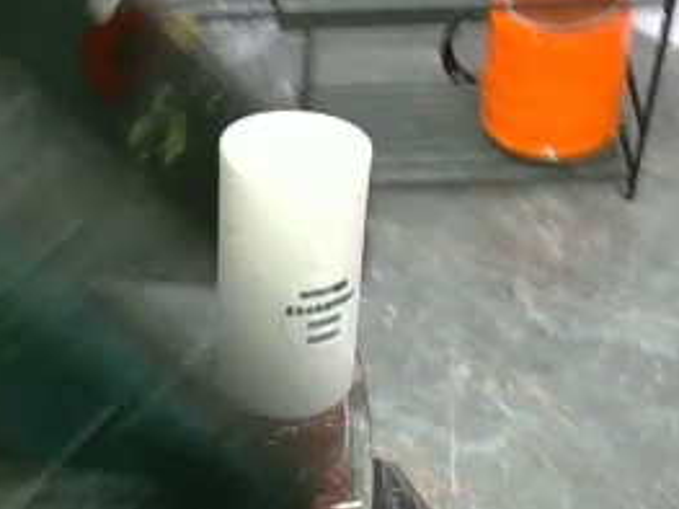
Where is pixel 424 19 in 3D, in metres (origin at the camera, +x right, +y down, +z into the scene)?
(0.062, -0.171, 0.763)

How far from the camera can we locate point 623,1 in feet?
1.823

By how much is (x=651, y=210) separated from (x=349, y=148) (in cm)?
56.7

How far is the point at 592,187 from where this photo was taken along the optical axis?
2.138 ft

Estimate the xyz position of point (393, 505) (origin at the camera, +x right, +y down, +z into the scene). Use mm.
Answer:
(7, 33, 131)

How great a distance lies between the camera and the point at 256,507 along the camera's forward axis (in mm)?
111

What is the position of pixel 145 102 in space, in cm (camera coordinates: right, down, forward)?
(-2.5, -2.0, 13.3)

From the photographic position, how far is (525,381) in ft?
1.796

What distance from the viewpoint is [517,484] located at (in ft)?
1.647

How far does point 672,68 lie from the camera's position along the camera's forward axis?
734 mm

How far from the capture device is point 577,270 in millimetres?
602

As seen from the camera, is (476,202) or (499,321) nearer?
(499,321)

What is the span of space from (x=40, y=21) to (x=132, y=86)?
0.045ft

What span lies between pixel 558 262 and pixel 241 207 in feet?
1.726

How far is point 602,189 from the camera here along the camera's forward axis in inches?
25.57

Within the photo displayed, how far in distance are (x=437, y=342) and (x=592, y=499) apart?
0.125 metres

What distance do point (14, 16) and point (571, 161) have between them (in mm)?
570

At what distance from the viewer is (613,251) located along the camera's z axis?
611mm

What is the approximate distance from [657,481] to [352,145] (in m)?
0.446
